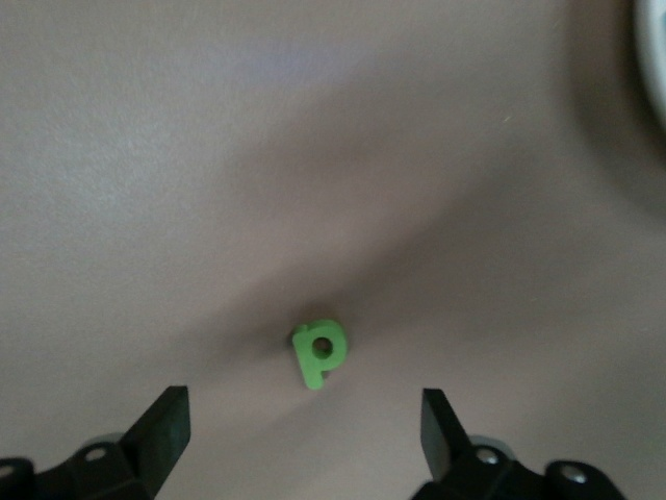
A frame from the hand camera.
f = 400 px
Report the depth value at pixel 392,63.
[a] 170 millimeters
[b] 89 millimeters
[c] 46 millimeters
[d] 24 millimeters
Answer:
[a] 170 millimeters
What's the camera-distance offset of pixel 449,367 beyond pixel 594,480?
[a] 188 millimeters
[b] 116 millimeters
Answer:
[b] 116 millimeters
pixel 452,378 further than 280 millimeters from cam
[a] Yes
[b] No
Answer:
[b] No
What depth does the camera see pixel 300,269 at?
[a] 91 millimeters
[b] 189 millimeters
Answer:
[b] 189 millimeters
Camera-to-pixel 369,402 range?
[a] 211 millimeters
[b] 46 millimeters
[c] 99 millimeters
[d] 451 millimeters
Answer:
[a] 211 millimeters
Is it more than 270 millimeters from the camera to pixel 502,258?
[a] Yes
[b] No
Answer:
[b] No
I'd like to know the distance between pixel 369,402 and pixel 300,269.
[a] 82 millimeters
[b] 27 millimeters
[c] 47 millimeters
[d] 16 millimeters
Answer:
[a] 82 millimeters
